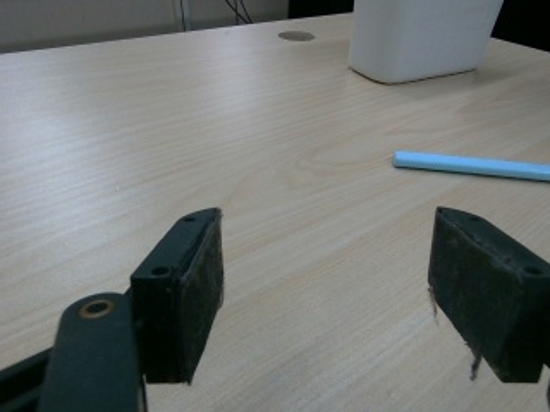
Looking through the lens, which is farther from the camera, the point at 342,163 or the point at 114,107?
the point at 114,107

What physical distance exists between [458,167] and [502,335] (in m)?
0.182

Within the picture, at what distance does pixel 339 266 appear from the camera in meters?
0.170

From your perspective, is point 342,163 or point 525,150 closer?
point 342,163

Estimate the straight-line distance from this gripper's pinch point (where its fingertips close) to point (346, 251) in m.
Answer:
0.069

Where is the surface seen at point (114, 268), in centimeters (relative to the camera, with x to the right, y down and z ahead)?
(-7.0, 2.8, 16.8)

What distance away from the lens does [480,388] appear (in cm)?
12.6

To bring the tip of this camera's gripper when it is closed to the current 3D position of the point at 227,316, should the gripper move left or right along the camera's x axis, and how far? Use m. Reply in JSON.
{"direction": "left", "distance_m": 0.035}

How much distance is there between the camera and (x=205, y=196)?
0.687 feet

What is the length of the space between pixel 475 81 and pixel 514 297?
1.224 feet

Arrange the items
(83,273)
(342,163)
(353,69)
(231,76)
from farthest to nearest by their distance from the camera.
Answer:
(353,69), (231,76), (342,163), (83,273)

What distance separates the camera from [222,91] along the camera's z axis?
0.327 meters

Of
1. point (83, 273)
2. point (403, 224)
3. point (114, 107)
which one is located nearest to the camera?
point (83, 273)

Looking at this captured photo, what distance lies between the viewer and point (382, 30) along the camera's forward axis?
0.323 m

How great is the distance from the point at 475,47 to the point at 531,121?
0.112 meters

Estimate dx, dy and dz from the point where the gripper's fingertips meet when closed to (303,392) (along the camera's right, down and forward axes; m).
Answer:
(-0.007, 0.056, 0.013)

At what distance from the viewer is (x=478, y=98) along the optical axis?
1.091 ft

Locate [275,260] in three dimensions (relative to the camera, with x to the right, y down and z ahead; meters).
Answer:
(0.001, 0.025, 0.173)

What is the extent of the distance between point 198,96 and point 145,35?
1437 mm

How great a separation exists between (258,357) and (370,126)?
8.03 inches

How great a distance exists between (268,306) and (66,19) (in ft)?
5.261

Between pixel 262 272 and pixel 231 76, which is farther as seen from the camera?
pixel 231 76

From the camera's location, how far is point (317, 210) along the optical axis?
201 millimetres

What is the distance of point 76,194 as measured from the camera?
8.21 inches

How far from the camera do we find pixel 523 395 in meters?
0.121

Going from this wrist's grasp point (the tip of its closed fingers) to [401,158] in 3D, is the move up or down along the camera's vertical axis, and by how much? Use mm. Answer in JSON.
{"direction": "up", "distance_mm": 38}

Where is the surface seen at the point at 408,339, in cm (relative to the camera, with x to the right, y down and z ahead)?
(5.2, 5.2, 14.1)
